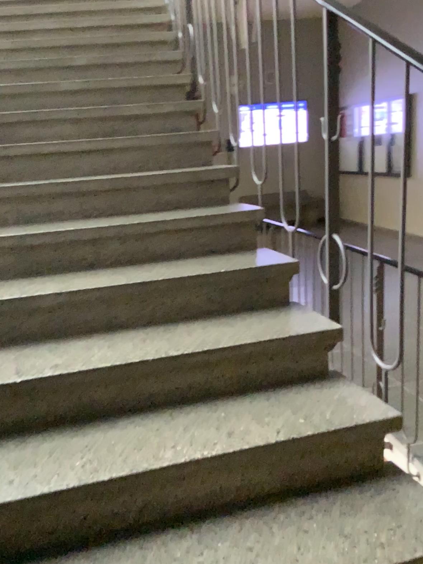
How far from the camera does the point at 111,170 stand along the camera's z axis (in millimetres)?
2506

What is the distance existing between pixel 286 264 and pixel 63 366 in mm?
872

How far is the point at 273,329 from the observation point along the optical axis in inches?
69.6

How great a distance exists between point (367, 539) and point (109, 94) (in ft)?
8.46

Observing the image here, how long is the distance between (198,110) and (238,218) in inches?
39.1

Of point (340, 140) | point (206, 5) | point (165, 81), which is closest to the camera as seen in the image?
point (340, 140)

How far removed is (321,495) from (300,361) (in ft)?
1.37

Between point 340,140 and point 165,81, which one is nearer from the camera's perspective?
point 340,140

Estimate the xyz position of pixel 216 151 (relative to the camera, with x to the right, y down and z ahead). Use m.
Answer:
(0.03, -0.63, 2.76)

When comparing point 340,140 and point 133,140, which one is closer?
point 340,140

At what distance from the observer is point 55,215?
90.9 inches

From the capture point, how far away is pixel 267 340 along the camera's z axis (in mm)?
1681

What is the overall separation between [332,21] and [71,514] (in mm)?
1490

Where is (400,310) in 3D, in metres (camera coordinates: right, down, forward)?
(0.51, 0.08, 1.56)

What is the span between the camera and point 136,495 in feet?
4.37

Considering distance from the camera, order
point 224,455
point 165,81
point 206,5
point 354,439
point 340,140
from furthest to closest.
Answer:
point 165,81 > point 206,5 > point 340,140 > point 354,439 > point 224,455

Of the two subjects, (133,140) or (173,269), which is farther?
(133,140)

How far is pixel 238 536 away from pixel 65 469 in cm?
43

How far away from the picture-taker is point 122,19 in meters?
3.97

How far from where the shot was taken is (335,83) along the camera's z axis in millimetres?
1670

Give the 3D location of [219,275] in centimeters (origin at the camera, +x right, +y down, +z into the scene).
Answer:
(3, -2, 194)

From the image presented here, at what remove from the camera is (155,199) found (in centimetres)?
241

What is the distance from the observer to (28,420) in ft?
5.14
